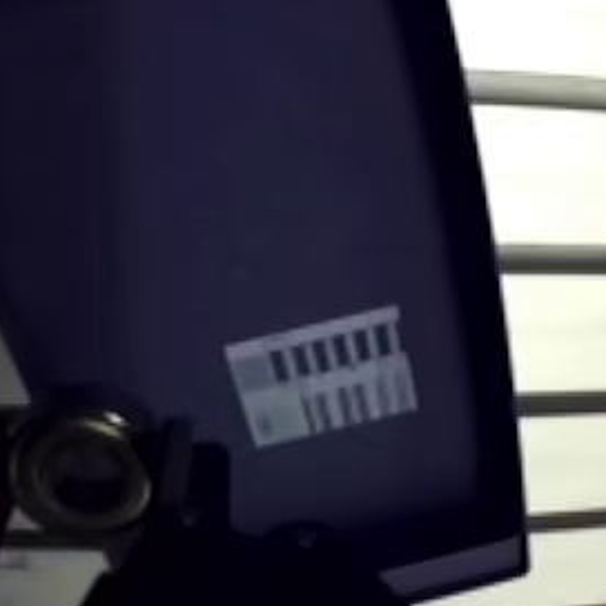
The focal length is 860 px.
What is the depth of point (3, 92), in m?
0.204
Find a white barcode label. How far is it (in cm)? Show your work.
Position in the image: (319, 373)
Opposite edges: (239, 397), (408, 358)
Apparent size = √((408 − 239)² + (397 − 358)²) = 173 px
Actual size ≈ 5.0 cm
Distance from the camera = focal length × actual size / apparent size = 860 × 5.0 / 173 = 24.9 cm
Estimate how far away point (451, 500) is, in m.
0.270
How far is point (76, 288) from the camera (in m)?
0.231
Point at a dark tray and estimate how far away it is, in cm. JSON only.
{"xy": [186, 83], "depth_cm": 20.6}
